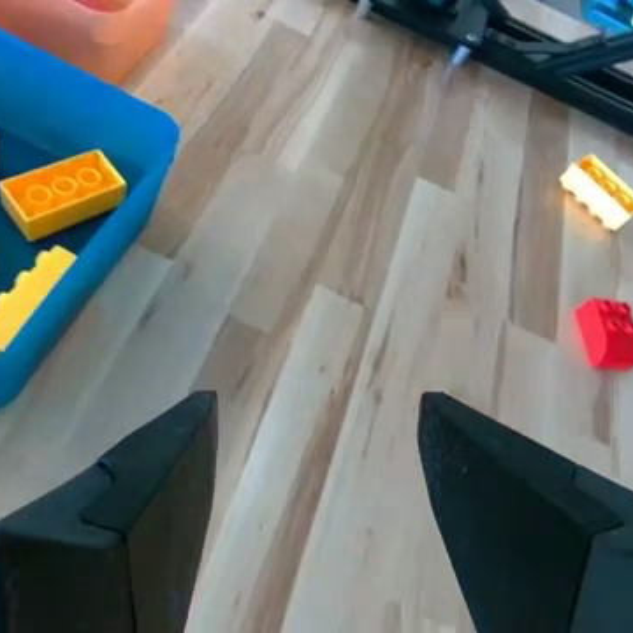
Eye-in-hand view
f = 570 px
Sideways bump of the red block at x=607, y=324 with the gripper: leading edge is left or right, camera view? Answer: Right
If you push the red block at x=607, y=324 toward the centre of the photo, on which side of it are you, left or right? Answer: Right
